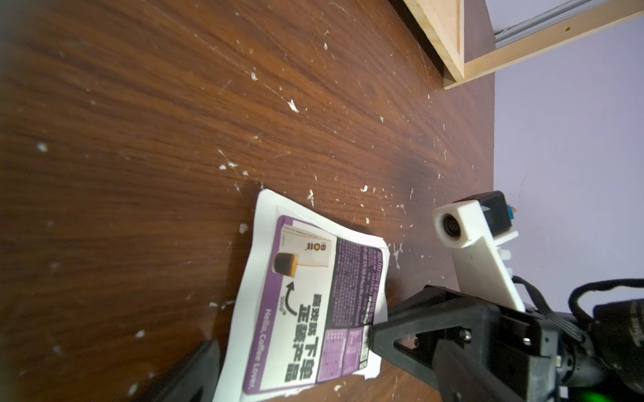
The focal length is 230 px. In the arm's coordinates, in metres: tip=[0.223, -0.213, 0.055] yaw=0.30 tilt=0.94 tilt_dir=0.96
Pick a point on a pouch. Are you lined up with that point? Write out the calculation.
Pouch: at (306, 298)
Spot straight below the gripper: (289, 329)
Gap right in the picture ≈ 0.010 m
Gap up in the picture ≈ 0.012 m
Picture right, in the arm's axes = (cos(yaw), sin(yaw)) = (cos(0.30), sin(0.30)) = (0.955, 0.296)
Picture up, in the arm's axes = (-sin(yaw), cos(yaw)) = (-0.296, 0.955)
Move = gap right * picture right + gap up * picture up = 0.010 * (0.955, 0.296) + 0.012 * (-0.296, 0.955) = (0.006, 0.014) m
Target = tip + move = (0.223, -0.213) + (0.006, 0.014) = (0.229, -0.199) m
Length of the move = sqrt(0.006^2 + 0.014^2) = 0.015 m
Lined up (within 0.02 m)? 0.015 < 0.02, so yes
